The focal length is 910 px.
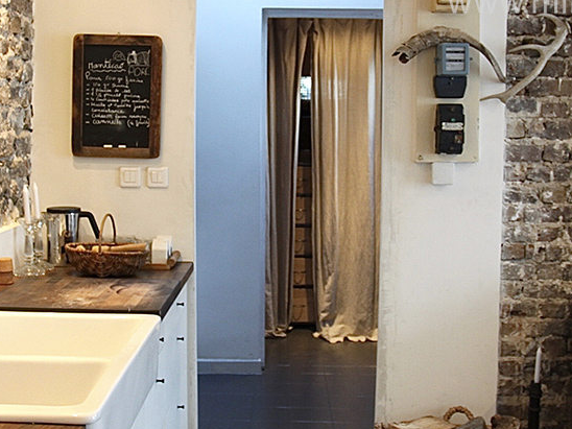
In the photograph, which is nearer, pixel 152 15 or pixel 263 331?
pixel 152 15

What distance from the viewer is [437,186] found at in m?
3.91

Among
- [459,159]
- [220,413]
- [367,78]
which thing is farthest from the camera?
[367,78]

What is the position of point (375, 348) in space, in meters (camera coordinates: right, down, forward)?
(0.61, 0.91, 6.27)

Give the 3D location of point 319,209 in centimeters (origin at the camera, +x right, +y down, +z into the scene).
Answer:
(24, -4, 645)

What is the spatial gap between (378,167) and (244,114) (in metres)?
1.25

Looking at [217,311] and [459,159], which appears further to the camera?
[217,311]

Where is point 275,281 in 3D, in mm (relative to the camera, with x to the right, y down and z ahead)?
(-78, 473, 6475)

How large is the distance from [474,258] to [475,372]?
496mm

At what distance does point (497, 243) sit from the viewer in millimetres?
3934

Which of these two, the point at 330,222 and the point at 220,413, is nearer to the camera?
the point at 220,413

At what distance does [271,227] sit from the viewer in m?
6.46

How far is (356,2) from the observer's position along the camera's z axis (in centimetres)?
569

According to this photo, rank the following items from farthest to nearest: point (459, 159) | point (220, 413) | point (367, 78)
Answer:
point (367, 78)
point (220, 413)
point (459, 159)

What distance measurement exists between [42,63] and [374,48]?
2.99 m

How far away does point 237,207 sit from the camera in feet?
18.4

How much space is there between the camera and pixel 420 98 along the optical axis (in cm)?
385

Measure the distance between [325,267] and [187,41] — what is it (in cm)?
291

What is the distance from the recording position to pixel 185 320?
12.5 ft

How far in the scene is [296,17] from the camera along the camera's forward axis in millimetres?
5682

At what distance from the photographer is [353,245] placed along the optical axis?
645 centimetres

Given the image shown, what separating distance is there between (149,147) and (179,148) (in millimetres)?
125

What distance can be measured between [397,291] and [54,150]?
1.60m
